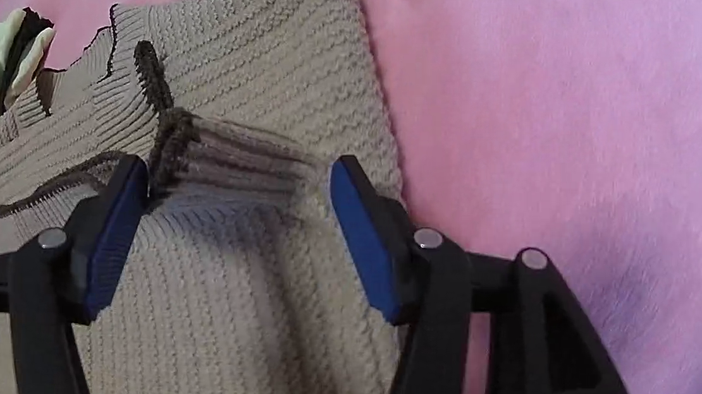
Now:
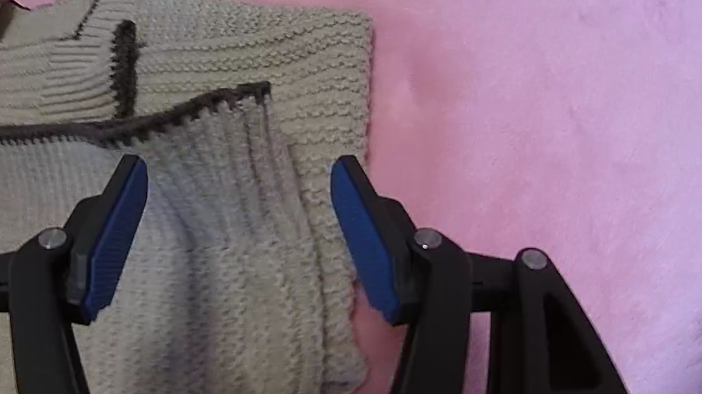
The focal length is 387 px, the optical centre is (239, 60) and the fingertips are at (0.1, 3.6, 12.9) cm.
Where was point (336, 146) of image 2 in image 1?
[342, 72]
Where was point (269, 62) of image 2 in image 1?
[270, 26]
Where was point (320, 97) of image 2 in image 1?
[317, 36]
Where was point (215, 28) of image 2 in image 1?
[218, 16]
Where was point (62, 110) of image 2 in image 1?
[116, 140]
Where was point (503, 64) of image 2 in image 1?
out of view
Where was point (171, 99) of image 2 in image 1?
[201, 92]
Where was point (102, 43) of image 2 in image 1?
[131, 70]
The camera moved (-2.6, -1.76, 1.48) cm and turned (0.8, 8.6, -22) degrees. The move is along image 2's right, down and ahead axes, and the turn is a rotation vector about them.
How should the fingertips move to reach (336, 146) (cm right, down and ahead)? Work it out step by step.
Match in image 1: (342, 72)
Lens distortion: small
With the camera's turn undone = (342, 72) rotated by (-0.8, -8.6, 22) degrees = (271, 103)
Disparity in x = 271 − 336 = -65 px
Pixels from centre = 271 − 239 = 32 px
Depth = (focal length × move right − pixels from centre × move ahead) ÷ disparity = (387 × (-2.6) − 32 × 1.48) ÷ (-65) = (-1006.2 − 47.36) ÷ (-65) = -1053.56 ÷ (-65) = 16.2 cm
Right of the camera = (x − centre x) × depth ÷ focal length = (336 − 239) × 16.2 ÷ 387 = 4.1 cm
Down from the camera = (y − centre y) × depth ÷ focal length = (146 − 60) × 16.2 ÷ 387 = 3.6 cm
Offset = (right, down, depth) − fingertips = (4.1, 3.6, 16.2) − (0.1, 3.6, 12.9) = (4.0, 0.0, 3.3) cm
Between the fingers? no
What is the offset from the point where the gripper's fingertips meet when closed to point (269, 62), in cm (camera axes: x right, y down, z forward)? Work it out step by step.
Match in image 1: (270, 26)
Lens distortion: small
With the camera's turn undone = (270, 26) rotated by (-0.8, -8.6, 22) degrees = (223, 34)
Disparity in x = 223 − 269 = -46 px
Pixels from centre = 223 − 239 = -16 px
Depth = (focal length × move right − pixels from centre × move ahead) ÷ disparity = (387 × (-2.6) − (-16) × 1.48) ÷ (-46) = (-1006.2 − (-23.68)) ÷ (-46) = -982.52 ÷ (-46) = 21.4 cm
Right of the camera = (x − centre x) × depth ÷ focal length = (269 − 239) × 21.4 ÷ 387 = 1.7 cm
Down from the camera = (y − centre y) × depth ÷ focal length = (62 − 60) × 21.4 ÷ 387 = 0.1 cm
Offset = (right, down, depth) − fingertips = (1.7, 0.1, 21.4) − (0.1, 3.6, 12.9) = (1.6, -3.5, 8.5) cm
Between the fingers? no
